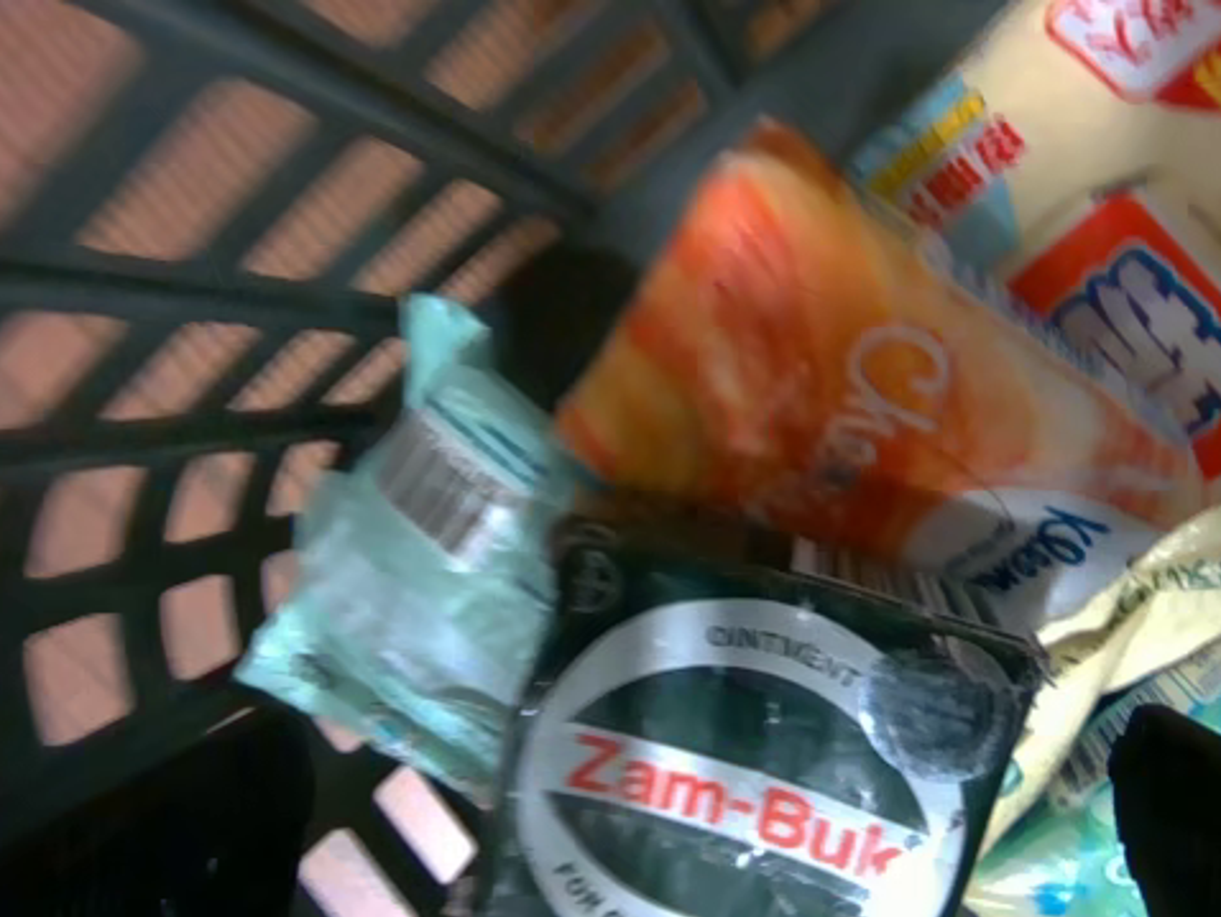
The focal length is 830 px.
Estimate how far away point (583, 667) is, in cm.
10.6
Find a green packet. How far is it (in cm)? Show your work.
Location: (767, 726)
Edges: (525, 698), (988, 814)
Apparent size = sqrt((988 - 525)**2 + (814 - 698)**2) = 477 px
Physical size ~ 6.0 cm
Depth = focal length * physical size / apparent size = 830 * 6.0 / 477 = 10.4 cm
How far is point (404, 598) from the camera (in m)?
0.139
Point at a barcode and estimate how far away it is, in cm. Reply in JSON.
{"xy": [450, 496], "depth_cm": 13.6}
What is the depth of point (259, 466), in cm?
15.1
